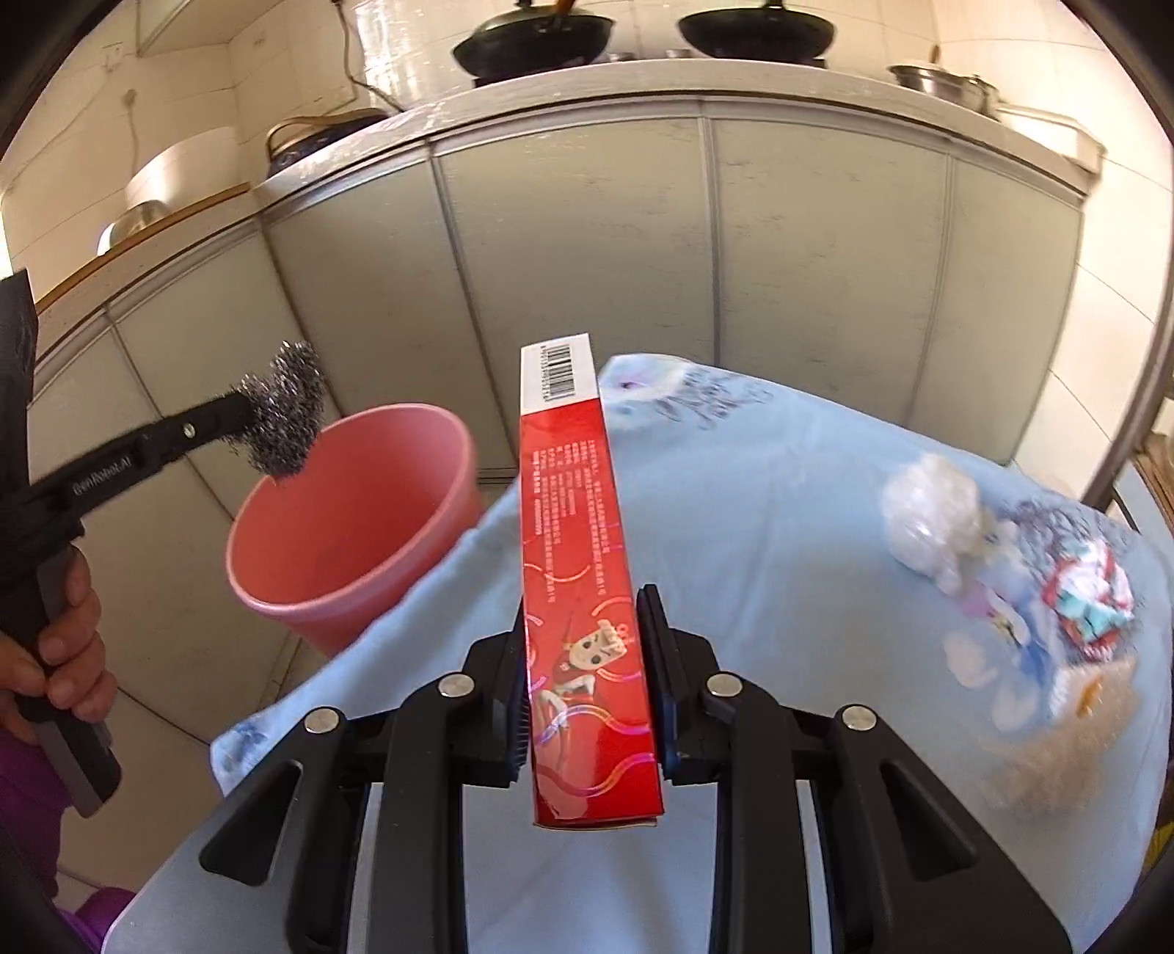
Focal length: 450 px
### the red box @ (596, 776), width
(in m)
I'd put it at 0.022 metres.

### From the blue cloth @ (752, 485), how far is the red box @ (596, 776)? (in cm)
Looks like 22.8 centimetres.

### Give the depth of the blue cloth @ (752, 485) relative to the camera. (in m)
Somewhere near 0.267 metres.

